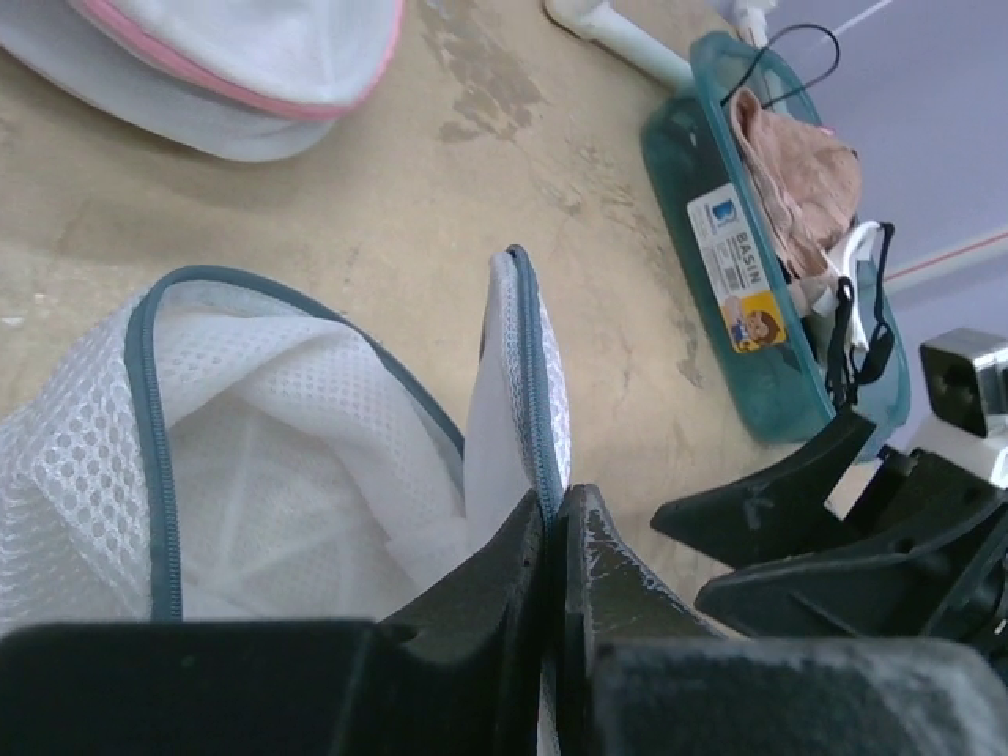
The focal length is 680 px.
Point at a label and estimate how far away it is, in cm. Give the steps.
Pixel: (745, 300)
Edge pixels: (710, 193), (762, 347)
Apparent span = sqrt((762 - 710)^2 + (347 - 193)^2) = 163 px
Physical span: about 12.3 cm
Distance from the camera = focal length * physical span / apparent span = 680 * 12.3 / 163 = 51.3 cm
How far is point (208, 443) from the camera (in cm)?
24.2
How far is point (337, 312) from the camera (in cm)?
30.9
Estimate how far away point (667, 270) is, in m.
0.539
